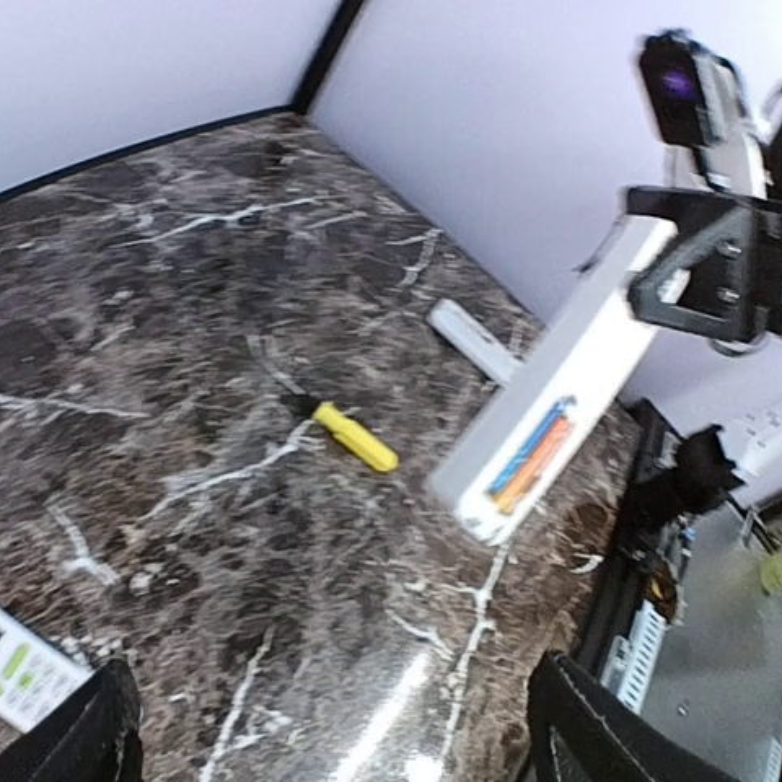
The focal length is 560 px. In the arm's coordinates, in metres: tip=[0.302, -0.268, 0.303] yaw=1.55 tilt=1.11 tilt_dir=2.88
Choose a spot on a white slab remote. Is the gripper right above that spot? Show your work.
White slab remote: at (8, 668)
Going straight down, the gripper lands at: (146, 724)
Error right in the picture ≈ -0.091 m
Error up in the picture ≈ 0.020 m
Picture right, in the arm's axes = (cos(yaw), sin(yaw)) = (cos(1.55), sin(1.55)) = (0.021, 1.000)
Picture up, in the arm's axes = (-sin(yaw), cos(yaw)) = (-1.000, 0.021)
Move = error right × picture right + error up × picture up = -0.091 × (0.021, 1.000) + 0.020 × (-1.000, 0.021) = (-0.022, -0.091) m
New position = tip + move = (0.302, -0.268) + (-0.022, -0.091) = (0.280, -0.359) m
Length of the move = √((-0.022)² + (-0.091)²) = 0.094 m
Lined up (within 0.02 m)? 0.094 ≥ 0.02, so no
